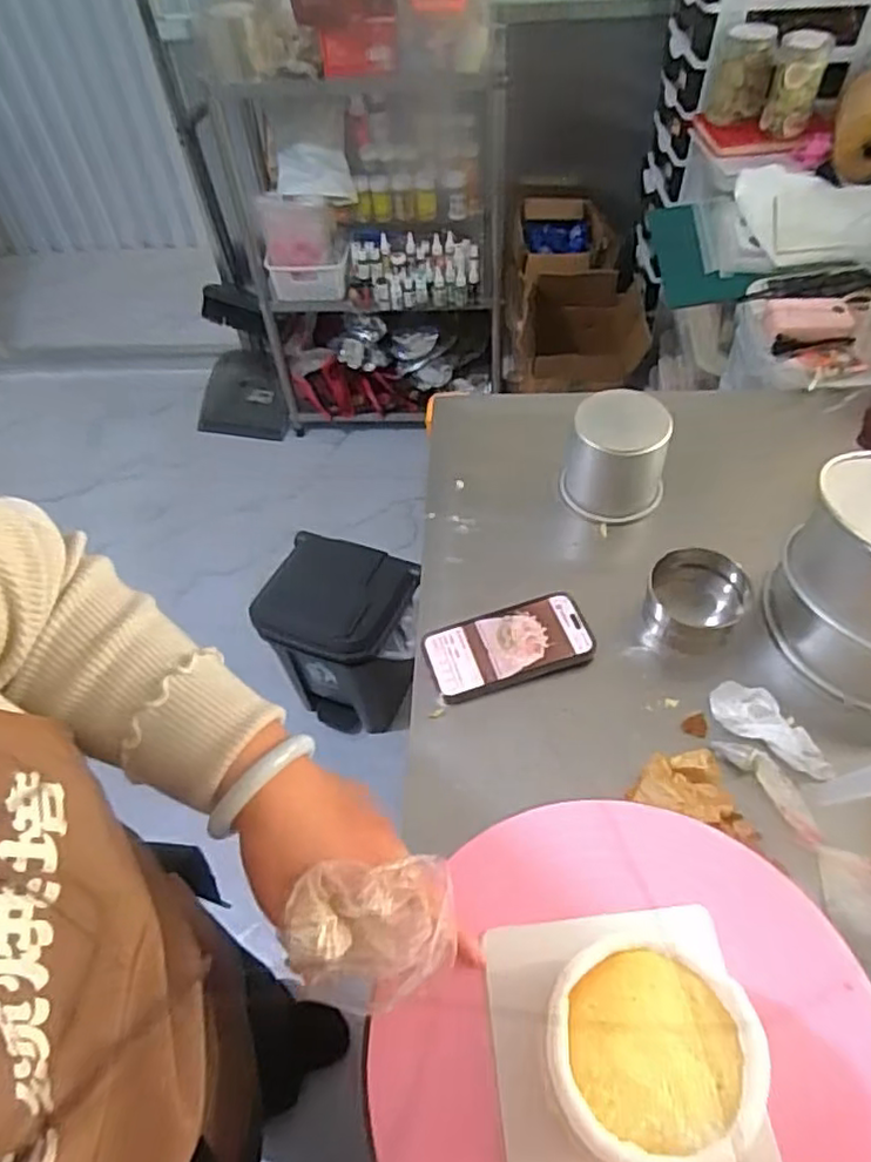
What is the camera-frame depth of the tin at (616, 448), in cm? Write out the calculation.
Opposite edges: (616, 389), (616, 524)
Actual size parallel to the image plane ≈ 14.7 cm
Apparent size = 524 − 389 = 135 px
Focal length ≈ 740 px
Depth = focal length × actual size / apparent size = 740 × 14.7 / 135 = 80.6 cm
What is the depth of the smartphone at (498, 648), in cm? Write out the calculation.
Opposite edges: (429, 672), (587, 623)
Actual size parallel to the image plane ≈ 16.0 cm
Apparent size = √((587 − 429)² + (672 − 623)²) = 165 px
Depth = focal length × actual size / apparent size = 740 × 16.0 / 165 = 71.8 cm
